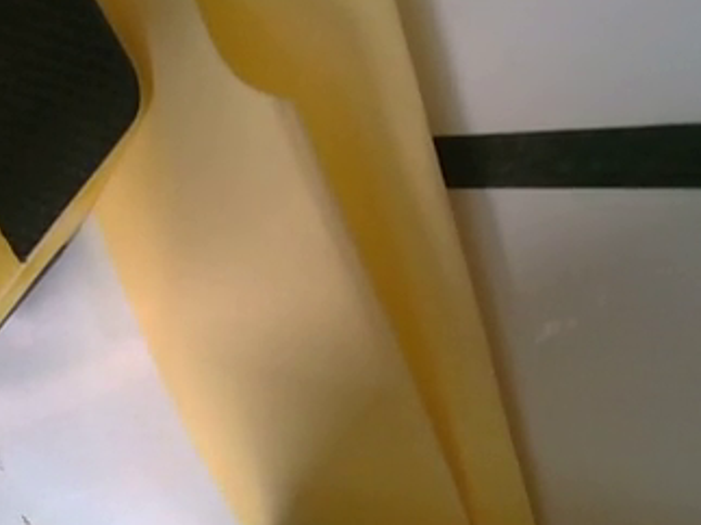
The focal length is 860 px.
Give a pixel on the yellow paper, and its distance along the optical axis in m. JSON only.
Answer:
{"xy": [283, 263], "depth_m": 0.080}

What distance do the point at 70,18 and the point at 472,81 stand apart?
0.037 m

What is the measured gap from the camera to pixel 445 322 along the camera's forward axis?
70 millimetres

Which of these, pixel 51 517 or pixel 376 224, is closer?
pixel 376 224

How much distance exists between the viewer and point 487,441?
2.77 inches

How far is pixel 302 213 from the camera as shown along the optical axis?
0.077 m

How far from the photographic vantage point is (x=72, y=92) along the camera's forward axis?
77 mm

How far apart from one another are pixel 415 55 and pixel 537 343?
0.077ft

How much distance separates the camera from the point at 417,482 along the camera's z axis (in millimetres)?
76

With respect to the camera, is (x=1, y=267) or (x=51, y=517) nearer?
(x=1, y=267)

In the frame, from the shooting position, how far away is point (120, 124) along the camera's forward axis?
0.079 meters

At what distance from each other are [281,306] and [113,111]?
2.4cm

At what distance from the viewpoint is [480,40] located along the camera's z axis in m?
0.062

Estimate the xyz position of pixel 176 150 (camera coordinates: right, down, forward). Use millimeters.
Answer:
(-18, -11, 86)

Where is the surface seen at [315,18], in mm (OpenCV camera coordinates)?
(-3, -20, 70)

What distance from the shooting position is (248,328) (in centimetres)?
8.5

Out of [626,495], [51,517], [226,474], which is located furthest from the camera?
[51,517]

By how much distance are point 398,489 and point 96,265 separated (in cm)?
5.0
